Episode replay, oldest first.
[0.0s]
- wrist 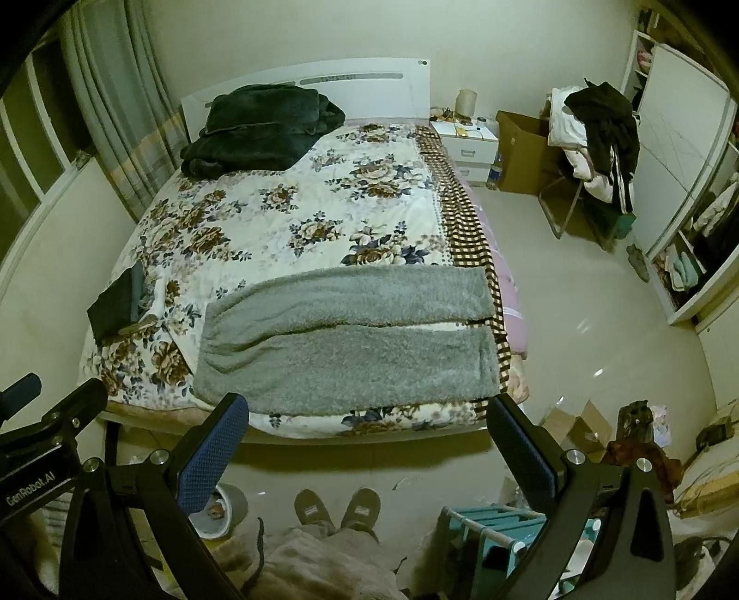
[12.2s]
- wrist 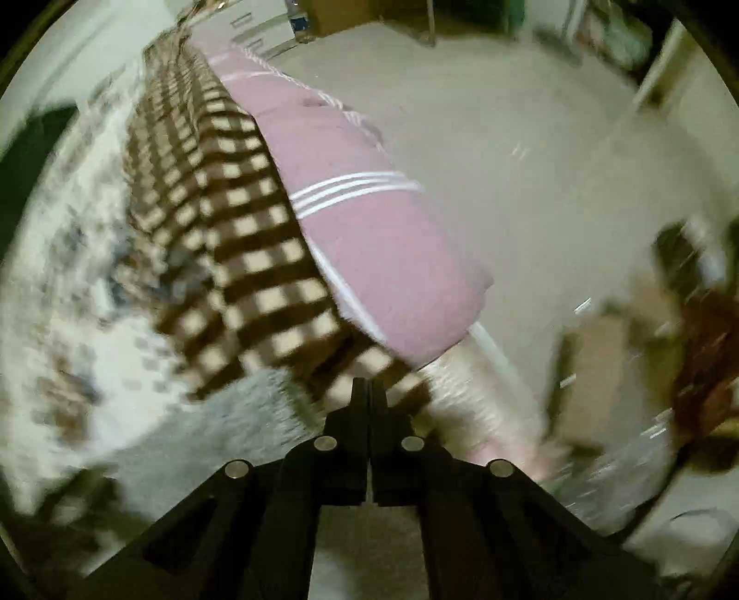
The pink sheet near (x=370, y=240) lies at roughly 0.16 m from the camera.
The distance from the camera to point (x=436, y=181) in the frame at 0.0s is 1.21 m.
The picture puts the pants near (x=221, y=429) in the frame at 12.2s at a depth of 0.13 m.
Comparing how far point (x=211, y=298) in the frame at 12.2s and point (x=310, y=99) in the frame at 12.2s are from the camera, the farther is point (x=310, y=99) in the frame at 12.2s.
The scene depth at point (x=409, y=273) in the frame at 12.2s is 0.16 m.
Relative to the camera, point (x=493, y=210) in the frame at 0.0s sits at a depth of 1.82 m.
